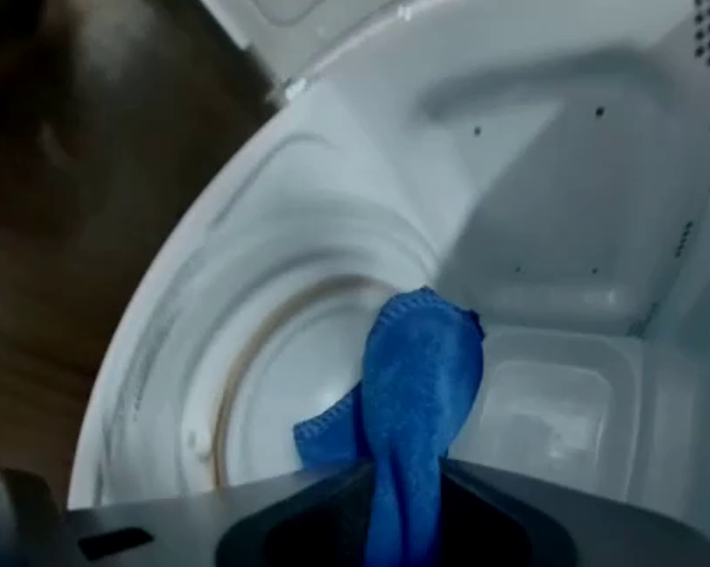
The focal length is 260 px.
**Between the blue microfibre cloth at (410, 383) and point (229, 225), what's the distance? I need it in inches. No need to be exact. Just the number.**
4

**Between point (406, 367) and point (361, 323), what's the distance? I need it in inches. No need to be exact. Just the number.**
2

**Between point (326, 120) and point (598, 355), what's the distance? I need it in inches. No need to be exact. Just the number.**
11

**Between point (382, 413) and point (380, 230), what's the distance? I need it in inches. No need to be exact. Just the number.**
4

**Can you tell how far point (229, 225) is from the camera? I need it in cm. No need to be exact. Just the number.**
10

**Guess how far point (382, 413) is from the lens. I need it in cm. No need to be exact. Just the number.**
10

